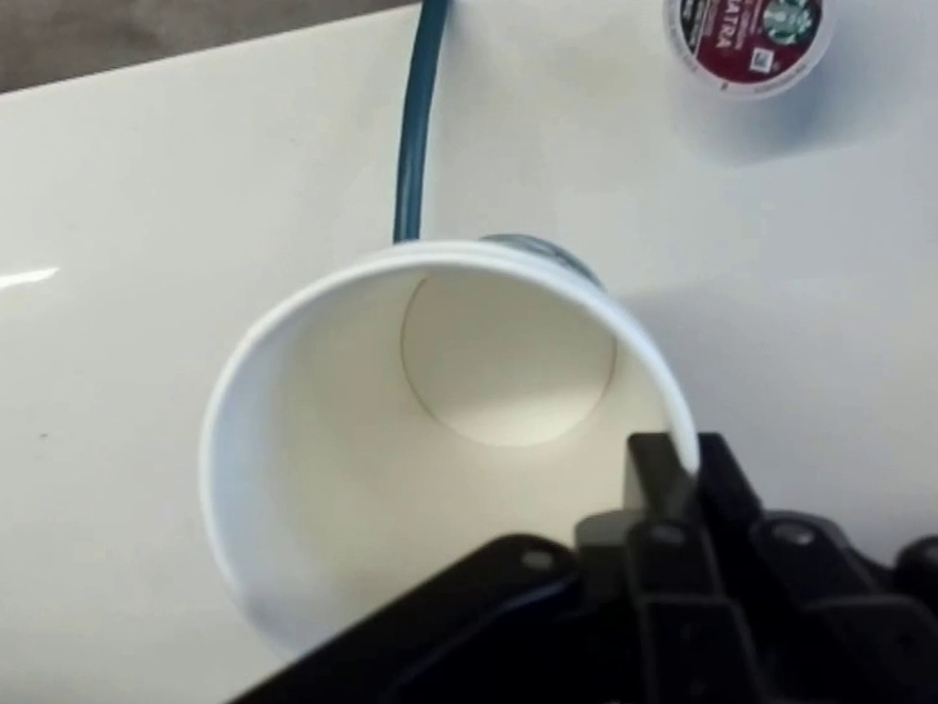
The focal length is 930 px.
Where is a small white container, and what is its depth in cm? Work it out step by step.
Pixel: (747, 9)
Endpoints: (665, 17), (833, 17)
Apparent size = 833 - 665 = 168 px
Actual size: about 4.8 cm
Depth = focal length * actual size / apparent size = 930 * 4.8 / 168 = 26.6 cm
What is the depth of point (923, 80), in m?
0.31
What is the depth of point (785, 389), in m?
0.35
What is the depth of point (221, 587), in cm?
40.2
